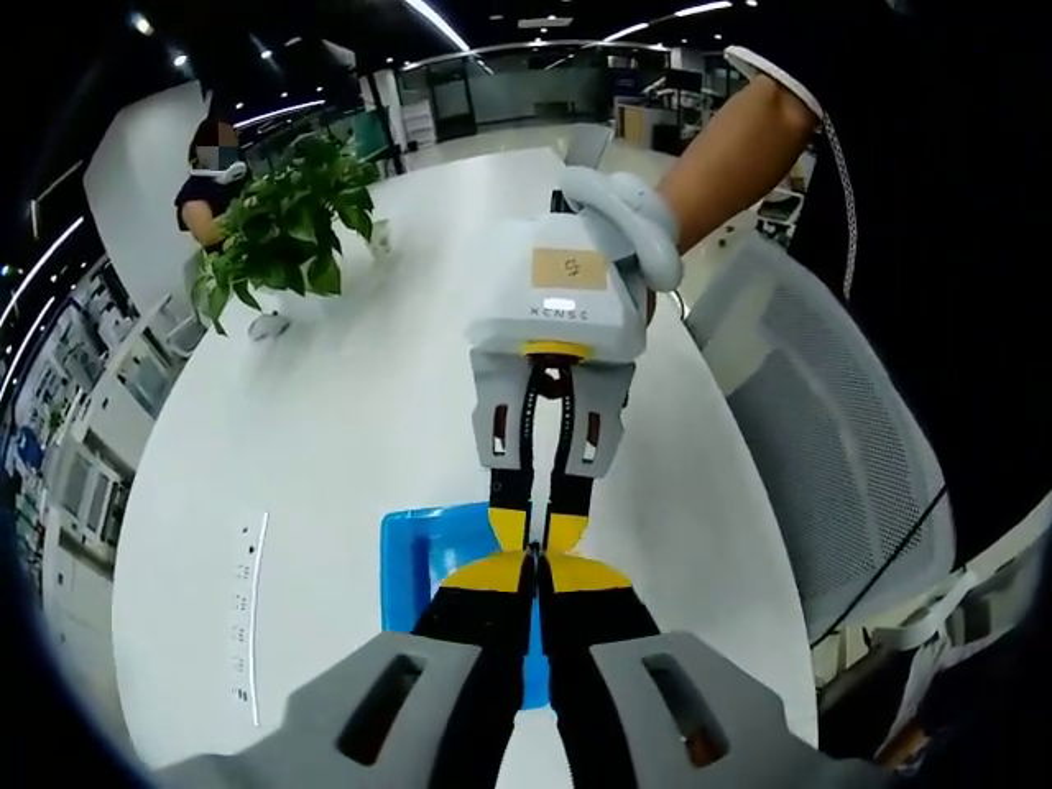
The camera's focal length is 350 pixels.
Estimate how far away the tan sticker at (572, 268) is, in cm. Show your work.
Actual size ≈ 2.4 cm
Opposite edges: (532, 267), (605, 270)
Size in pixels = √((605 - 532)² + (270 - 267)²) = 73 px
Distance = focal length · actual size / size in pixels = 350 · 2.4 / 73 = 11.5 cm
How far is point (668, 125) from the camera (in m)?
3.63
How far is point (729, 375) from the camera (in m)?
0.44
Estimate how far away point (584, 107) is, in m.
4.41
